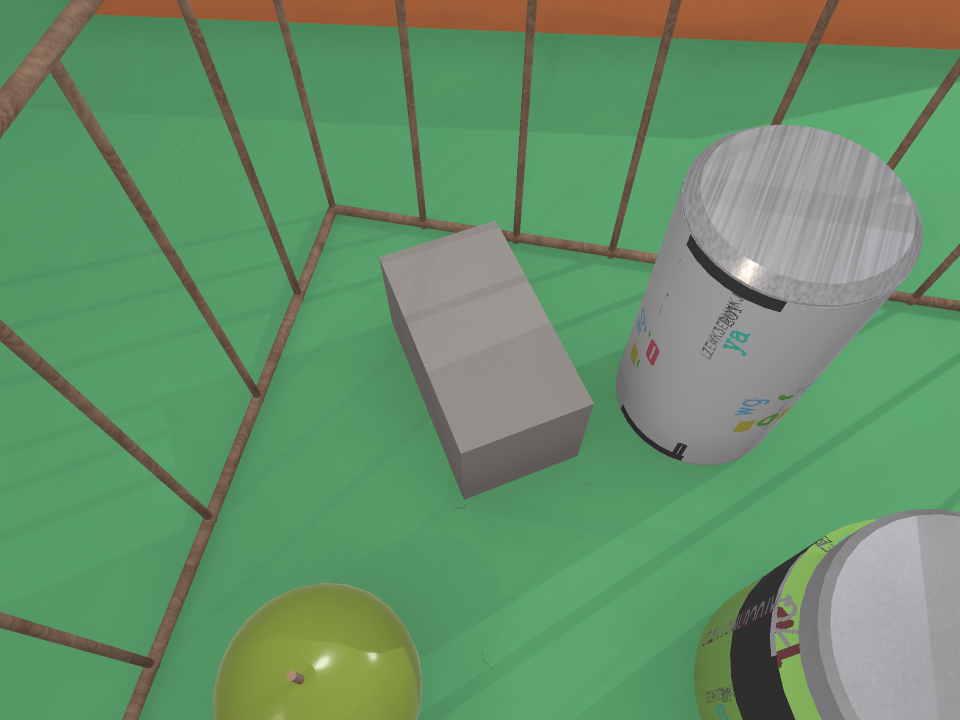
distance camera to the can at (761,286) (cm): 18
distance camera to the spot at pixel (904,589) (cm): 16
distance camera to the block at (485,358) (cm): 25
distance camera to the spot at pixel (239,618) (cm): 26
